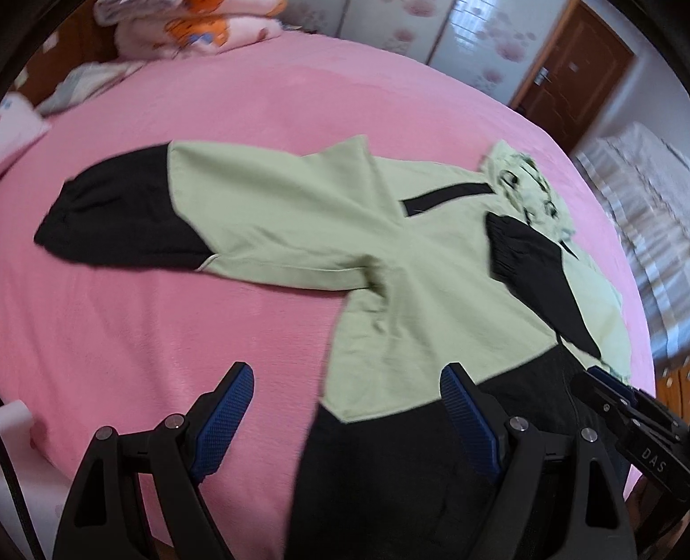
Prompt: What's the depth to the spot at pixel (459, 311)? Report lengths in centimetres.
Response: 23.5

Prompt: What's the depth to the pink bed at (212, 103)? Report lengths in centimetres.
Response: 37.6

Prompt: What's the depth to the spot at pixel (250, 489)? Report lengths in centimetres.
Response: 12.9

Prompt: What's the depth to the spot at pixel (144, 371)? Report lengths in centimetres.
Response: 15.0

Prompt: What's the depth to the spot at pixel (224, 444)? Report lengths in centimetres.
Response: 7.3

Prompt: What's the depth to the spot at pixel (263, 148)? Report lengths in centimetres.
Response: 32.4

